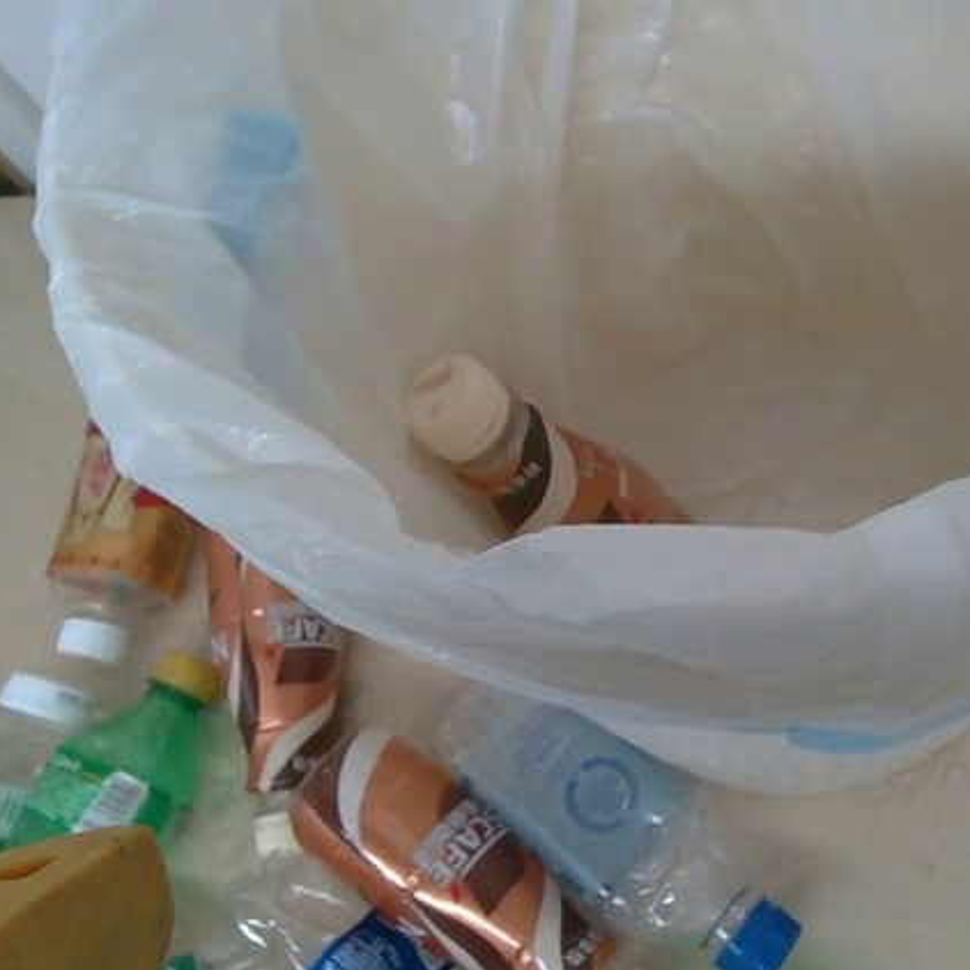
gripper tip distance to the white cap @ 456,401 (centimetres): 22.0
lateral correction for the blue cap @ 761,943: right
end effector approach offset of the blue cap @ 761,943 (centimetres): 15.8
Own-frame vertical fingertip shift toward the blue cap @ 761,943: down
